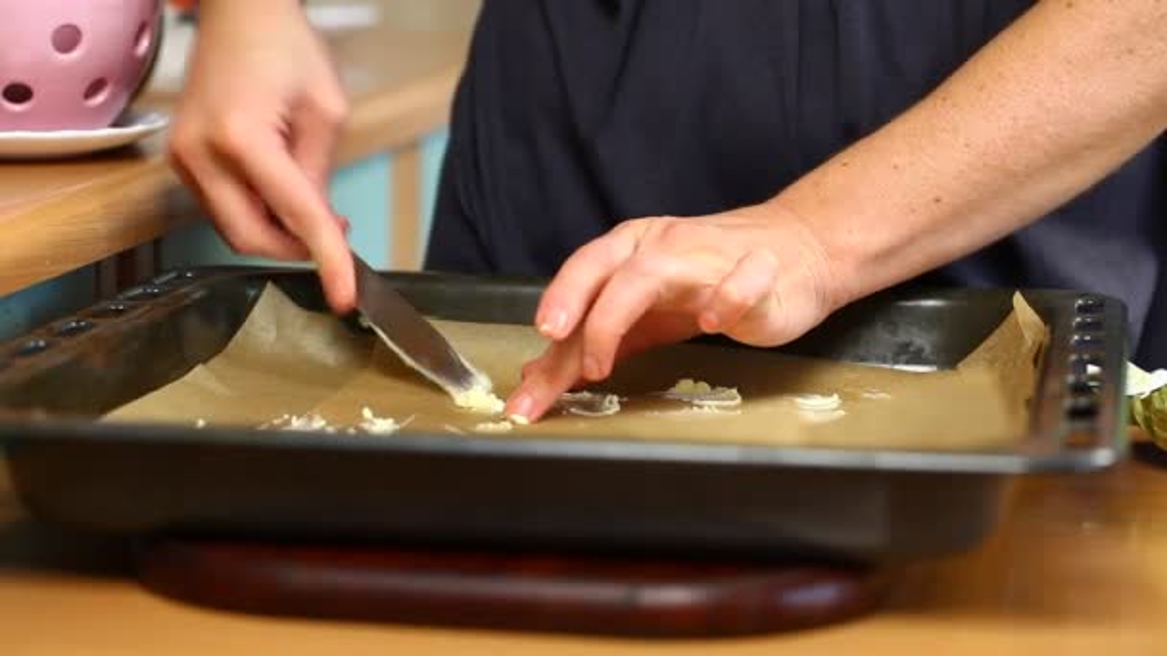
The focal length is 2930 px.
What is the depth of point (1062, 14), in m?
1.134
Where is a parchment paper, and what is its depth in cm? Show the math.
Position in the image: (761, 378)
Opposite edges: (108, 417), (1029, 394)
Span in the image = sqrt((1029 - 108)**2 + (417 - 394)**2) = 921 px
Physical span ~ 37.7 cm
Distance = focal length * physical span / span in the image = 2930 * 37.7 / 921 = 119.9 cm
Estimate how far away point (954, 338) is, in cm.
123.4
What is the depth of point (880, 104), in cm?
127.6
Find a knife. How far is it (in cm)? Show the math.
Position in the image: (415, 336)
Opposite edges: (354, 263), (480, 396)
Span in the image = sqrt((480 - 354)**2 + (396 - 263)**2) = 183 px
Physical span ~ 7.6 cm
Distance = focal length * physical span / span in the image = 2930 * 7.6 / 183 = 121.7 cm
